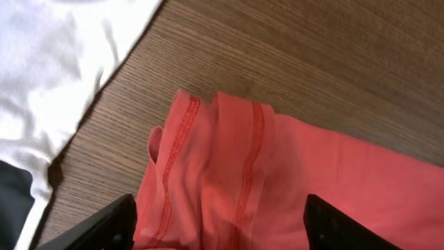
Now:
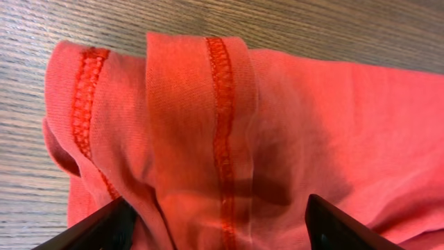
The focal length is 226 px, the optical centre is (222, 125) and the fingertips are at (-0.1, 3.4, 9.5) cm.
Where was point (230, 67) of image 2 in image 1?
[263, 122]
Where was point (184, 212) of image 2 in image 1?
[213, 203]
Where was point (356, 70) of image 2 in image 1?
[342, 139]
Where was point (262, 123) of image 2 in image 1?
[274, 158]
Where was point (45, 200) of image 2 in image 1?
[129, 175]
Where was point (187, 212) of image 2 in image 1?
[215, 203]
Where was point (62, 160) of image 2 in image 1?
[151, 152]
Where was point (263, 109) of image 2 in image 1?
[276, 150]
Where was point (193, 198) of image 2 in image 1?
[222, 195]
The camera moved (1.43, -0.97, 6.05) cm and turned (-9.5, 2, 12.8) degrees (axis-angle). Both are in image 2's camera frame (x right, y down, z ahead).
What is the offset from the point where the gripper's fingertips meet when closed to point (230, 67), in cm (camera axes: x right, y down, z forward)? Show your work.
In image 1: (263, 122)
Lens distortion: small
With the camera's turn undone = (263, 122) rotated by (9.5, -2, -12.8) degrees = (250, 76)
Parallax in x = 250 - 230 = 20 px
Pixels from centre = 250 - 222 = 28 px
Depth = (focal length · move right - pixels from centre · move ahead) / parallax = (226 · 1.43 - 28 · 6.05) / 20 = (323.18 - 169.4) / 20 = 153.78 / 20 = 7.7 cm
Right of the camera = (x - centre x) · depth / focal length = (230 - 222) · 7.7 / 226 = 0.3 cm
Down from the camera = (y - centre y) · depth / focal length = (67 - 125) · 7.7 / 226 = -2.0 cm
From the fingertips = (right, down, depth) - fingertips = (0.3, -2.0, 7.7) - (-0.1, 3.4, 9.5) = (0.4, -5.4, -1.8) cm
Between the fingers? no
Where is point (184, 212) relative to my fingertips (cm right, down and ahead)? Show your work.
In image 1: (213, 203)
Lens distortion: small
With the camera's turn undone = (213, 203) rotated by (9.5, -2, -12.8) degrees = (218, 164)
Parallax in y = 164 - 212 = -48 px
Pixels from centre = 164 - 125 = 39 px
Depth = (focal length · move down - pixels from centre · move ahead) / parallax = (226 · (-0.97) - 39 · 6.05) / (-48) = (-219.22 - 235.95) / (-48) = -455.17 / (-48) = 9.5 cm
Right of the camera = (x - centre x) · depth / focal length = (184 - 222) · 9.5 / 226 = -1.6 cm
Down from the camera = (y - centre y) · depth / focal length = (212 - 125) · 9.5 / 226 = 3.7 cm
From the fingertips = (right, down, depth) - fingertips = (-1.6, 3.7, 9.5) - (-0.1, 3.4, 9.5) = (-1.5, 0.3, 0.0) cm
Between the fingers? yes
